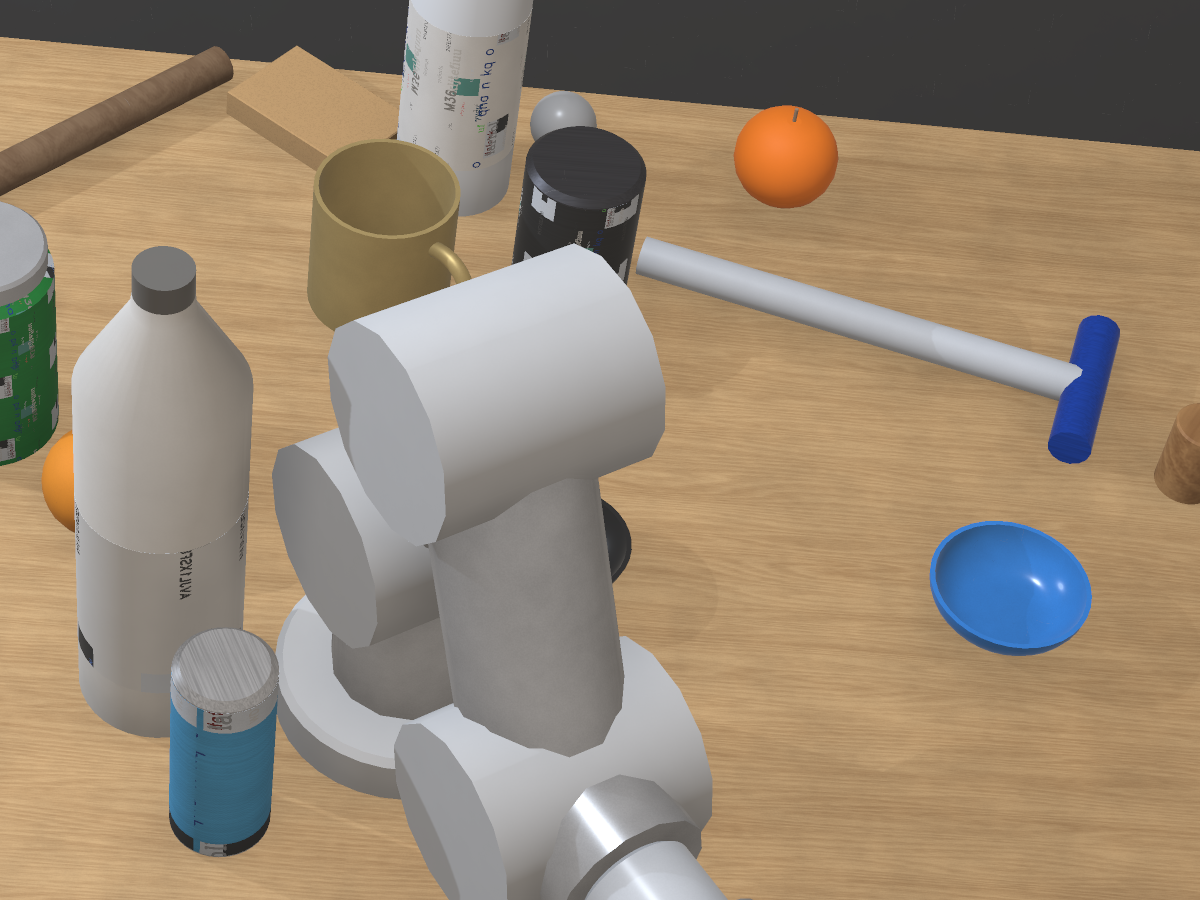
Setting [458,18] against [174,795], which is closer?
[174,795]

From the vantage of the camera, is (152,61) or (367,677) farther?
(152,61)

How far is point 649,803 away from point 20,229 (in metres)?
0.498

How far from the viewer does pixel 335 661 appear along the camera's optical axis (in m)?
1.492

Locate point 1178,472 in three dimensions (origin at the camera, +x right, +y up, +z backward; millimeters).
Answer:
(352, -14, -1695)

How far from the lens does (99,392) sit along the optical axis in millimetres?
1331

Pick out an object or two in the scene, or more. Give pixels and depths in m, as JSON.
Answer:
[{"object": "bottle", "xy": [157, 490], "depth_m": 1.352}, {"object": "hammer", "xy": [914, 337], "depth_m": 1.750}]

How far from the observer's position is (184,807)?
142.8cm

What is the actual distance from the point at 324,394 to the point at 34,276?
223 millimetres

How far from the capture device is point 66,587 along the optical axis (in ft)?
5.126

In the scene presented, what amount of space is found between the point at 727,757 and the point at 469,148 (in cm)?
45.0

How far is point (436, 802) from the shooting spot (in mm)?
1362

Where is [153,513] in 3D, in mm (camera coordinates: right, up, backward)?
(-219, -31, -1365)

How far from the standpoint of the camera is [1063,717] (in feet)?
5.208

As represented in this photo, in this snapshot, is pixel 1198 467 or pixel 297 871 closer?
pixel 297 871

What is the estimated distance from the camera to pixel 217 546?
1403 mm

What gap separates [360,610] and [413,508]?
0.121m

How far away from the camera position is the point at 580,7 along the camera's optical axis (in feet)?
6.914
